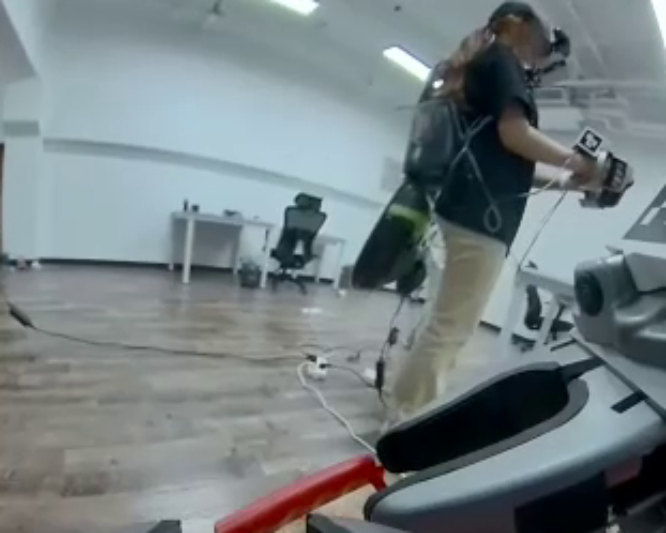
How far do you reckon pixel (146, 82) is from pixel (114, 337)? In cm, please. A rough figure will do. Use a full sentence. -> The distance from pixel (146, 82) to pixel (114, 337) is 337 cm.
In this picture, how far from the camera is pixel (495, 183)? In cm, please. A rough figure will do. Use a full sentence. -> Relative to the camera, pixel (495, 183) sits at a depth of 97 cm.
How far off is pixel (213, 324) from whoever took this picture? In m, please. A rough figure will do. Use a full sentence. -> Relative to the camera, pixel (213, 324) sits at a depth of 1.96 m.
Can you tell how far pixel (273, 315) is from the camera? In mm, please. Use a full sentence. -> The distance between the lens and pixel (273, 315) is 2507 mm.
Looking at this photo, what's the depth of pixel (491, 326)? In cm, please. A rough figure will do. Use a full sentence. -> Pixel (491, 326) has a depth from the camera of 471 cm.
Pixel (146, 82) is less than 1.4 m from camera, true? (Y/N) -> N
